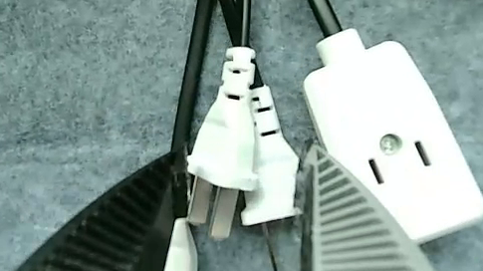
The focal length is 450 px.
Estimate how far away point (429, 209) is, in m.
0.109
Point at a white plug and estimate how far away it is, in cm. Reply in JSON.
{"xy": [378, 118], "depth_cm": 11.3}
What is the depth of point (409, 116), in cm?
11.2
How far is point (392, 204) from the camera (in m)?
0.111
